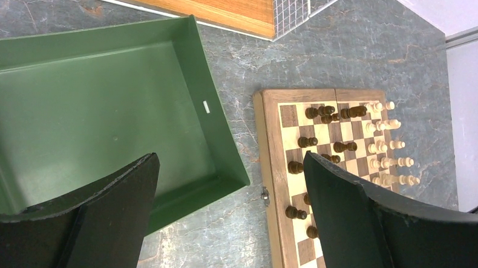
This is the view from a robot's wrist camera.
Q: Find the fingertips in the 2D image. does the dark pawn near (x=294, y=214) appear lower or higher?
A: Lower.
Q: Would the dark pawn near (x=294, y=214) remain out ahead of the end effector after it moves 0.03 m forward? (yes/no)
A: Yes.
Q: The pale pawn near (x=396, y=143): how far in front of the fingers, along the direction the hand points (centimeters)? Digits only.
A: 17.2
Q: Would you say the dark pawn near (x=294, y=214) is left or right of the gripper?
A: right
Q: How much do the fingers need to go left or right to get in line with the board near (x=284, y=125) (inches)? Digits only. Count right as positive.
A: 2.7
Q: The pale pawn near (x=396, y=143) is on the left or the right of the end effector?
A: right
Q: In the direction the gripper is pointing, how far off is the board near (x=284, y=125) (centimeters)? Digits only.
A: 14.6
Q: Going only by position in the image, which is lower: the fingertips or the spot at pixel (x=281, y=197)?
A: The spot at pixel (x=281, y=197).
